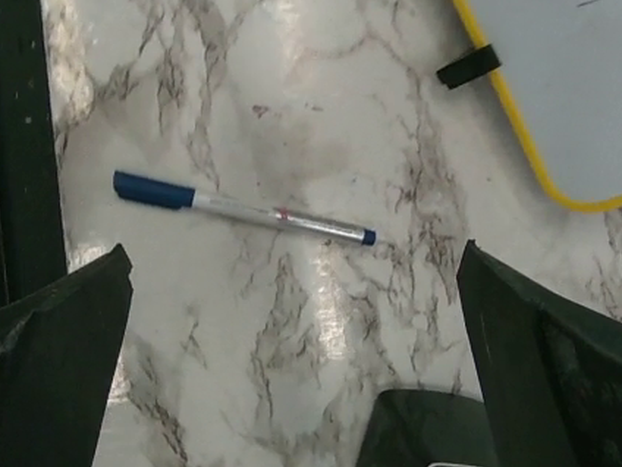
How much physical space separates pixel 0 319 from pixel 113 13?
0.238m

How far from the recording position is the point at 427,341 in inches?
13.20

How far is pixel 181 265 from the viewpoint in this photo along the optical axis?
1.024 ft

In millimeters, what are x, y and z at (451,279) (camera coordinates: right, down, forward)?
(81, 26, 334)

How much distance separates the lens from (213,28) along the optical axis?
0.304 meters

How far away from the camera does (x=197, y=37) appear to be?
30.3 cm

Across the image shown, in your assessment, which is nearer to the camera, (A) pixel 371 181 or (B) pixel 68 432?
(B) pixel 68 432

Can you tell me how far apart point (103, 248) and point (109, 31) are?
0.376 feet

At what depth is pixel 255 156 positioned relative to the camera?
31.3cm

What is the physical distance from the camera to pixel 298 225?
318 millimetres

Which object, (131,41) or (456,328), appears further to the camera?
(456,328)

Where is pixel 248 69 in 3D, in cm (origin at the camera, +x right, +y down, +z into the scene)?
(-3.4, -8.9, 30.9)

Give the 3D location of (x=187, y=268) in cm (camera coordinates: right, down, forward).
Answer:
(-6.7, 1.8, 31.3)

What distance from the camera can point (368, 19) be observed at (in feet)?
1.035

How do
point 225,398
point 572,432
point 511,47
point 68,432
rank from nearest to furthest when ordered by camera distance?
point 572,432 → point 68,432 → point 511,47 → point 225,398

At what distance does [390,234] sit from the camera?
1.073 feet

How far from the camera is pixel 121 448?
31.5 centimetres

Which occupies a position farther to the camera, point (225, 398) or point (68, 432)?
point (225, 398)

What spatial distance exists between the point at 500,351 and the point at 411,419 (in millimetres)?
196

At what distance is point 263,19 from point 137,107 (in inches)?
3.27

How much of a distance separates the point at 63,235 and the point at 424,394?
21.4 cm

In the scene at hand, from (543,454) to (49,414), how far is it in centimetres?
9.1

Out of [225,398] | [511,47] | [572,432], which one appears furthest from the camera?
[225,398]
